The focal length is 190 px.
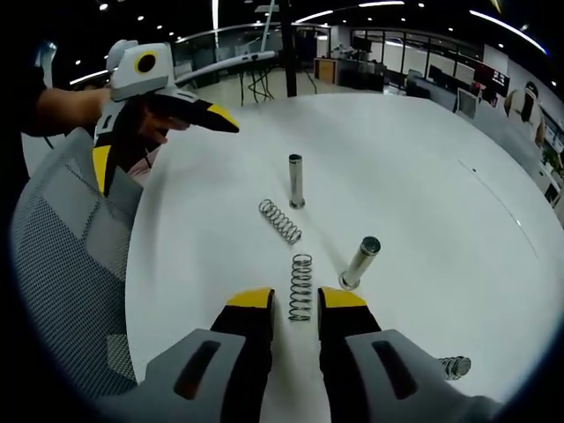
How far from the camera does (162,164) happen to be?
0.949ft

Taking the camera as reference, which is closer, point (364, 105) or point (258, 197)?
point (258, 197)

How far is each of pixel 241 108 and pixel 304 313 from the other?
0.52 metres

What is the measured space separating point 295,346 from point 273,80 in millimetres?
4386

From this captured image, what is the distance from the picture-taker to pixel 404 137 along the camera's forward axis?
0.31 meters

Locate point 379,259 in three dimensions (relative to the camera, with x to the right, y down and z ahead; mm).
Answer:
(79, 44, 145)

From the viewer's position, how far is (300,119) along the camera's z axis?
1.223ft

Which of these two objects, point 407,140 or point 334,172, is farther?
point 407,140

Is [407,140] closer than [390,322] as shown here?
No

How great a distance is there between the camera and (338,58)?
142.58 inches

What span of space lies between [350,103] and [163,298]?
0.59 m

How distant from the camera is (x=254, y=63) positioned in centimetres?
34.3

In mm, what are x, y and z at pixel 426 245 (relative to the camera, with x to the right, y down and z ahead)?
(137, 37, 148)

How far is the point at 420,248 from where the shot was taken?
0.15 m

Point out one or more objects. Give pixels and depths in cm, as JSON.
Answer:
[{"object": "standing pin", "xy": [295, 181], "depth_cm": 16.9}]

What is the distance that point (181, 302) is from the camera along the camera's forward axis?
0.12 meters

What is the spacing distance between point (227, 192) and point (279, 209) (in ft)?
0.23

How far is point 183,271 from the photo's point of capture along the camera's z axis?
145 millimetres
